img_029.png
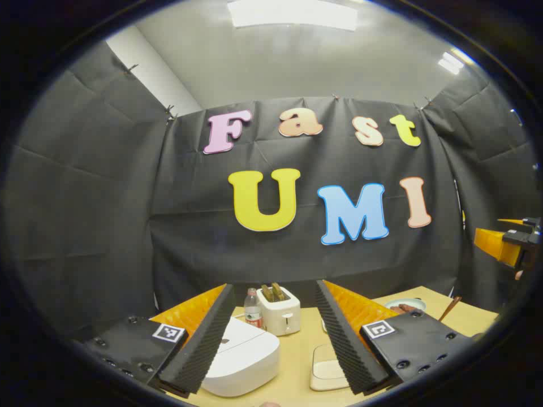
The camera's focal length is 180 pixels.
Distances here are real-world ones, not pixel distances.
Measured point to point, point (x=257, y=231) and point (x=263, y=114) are eighty-three centimetres apart.
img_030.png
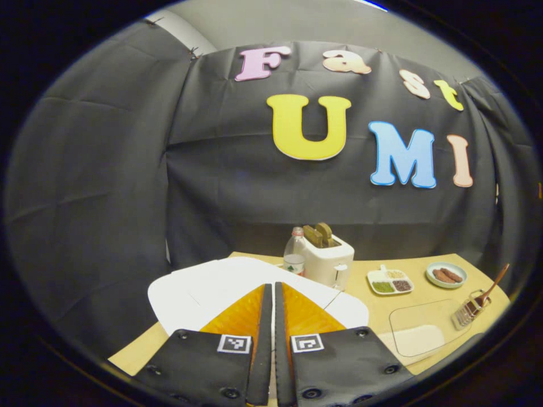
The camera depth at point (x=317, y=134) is sixty-eight centimetres.
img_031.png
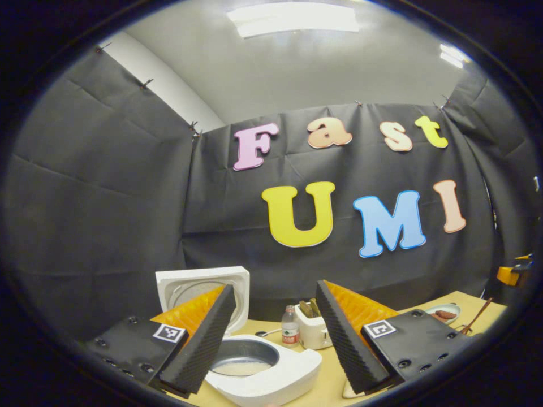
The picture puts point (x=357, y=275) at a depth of sixty-nine centimetres.
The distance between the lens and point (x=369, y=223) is seventy-three centimetres.
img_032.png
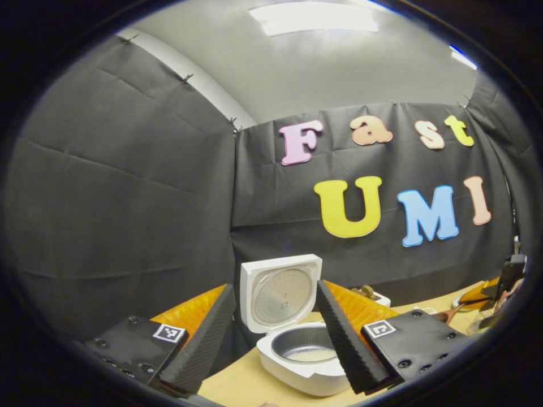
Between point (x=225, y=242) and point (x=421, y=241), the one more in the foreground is point (x=421, y=241).
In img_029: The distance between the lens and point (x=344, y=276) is seventy-six centimetres.
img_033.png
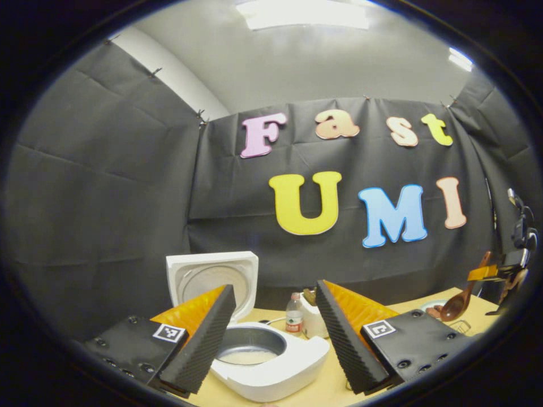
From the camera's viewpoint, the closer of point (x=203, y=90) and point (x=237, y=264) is point (x=237, y=264).
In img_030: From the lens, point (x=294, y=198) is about seventy-three centimetres away.
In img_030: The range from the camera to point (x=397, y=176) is sixty-two centimetres.
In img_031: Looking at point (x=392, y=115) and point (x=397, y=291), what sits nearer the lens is point (x=397, y=291).
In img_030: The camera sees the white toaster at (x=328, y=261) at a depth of forty-six centimetres.
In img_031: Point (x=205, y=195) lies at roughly one hundred nine centimetres from the camera.
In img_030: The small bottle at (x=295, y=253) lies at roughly fifty-three centimetres from the camera.
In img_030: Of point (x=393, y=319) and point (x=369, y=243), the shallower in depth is point (x=393, y=319).
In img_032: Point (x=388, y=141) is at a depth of eighty-four centimetres.
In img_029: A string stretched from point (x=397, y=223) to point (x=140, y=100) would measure one hundred seventy-eight centimetres.
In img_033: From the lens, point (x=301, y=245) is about eighty-four centimetres away.
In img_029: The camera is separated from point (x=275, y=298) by sixty-two centimetres.
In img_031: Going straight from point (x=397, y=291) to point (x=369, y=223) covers forty-two centimetres.
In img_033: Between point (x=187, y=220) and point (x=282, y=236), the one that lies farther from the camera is point (x=187, y=220).
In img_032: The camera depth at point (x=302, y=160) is one hundred seven centimetres.
